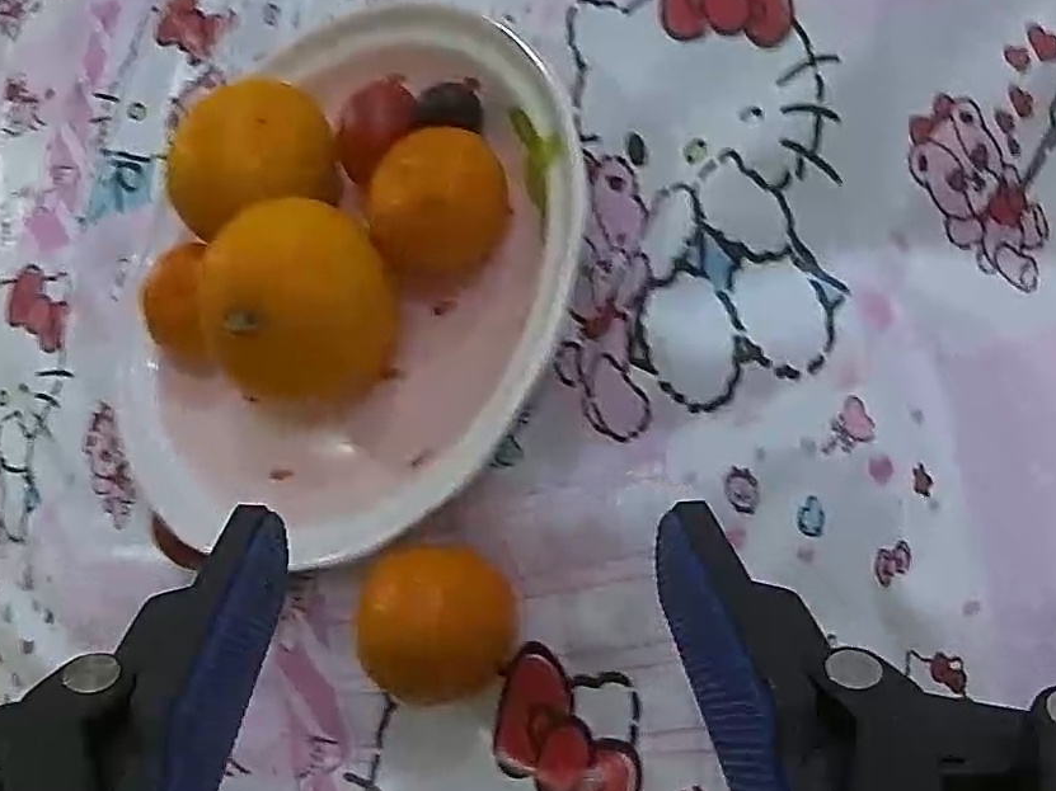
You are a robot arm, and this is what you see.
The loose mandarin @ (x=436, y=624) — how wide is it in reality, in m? 0.042 m.
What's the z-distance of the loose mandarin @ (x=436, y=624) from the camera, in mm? 179 mm.
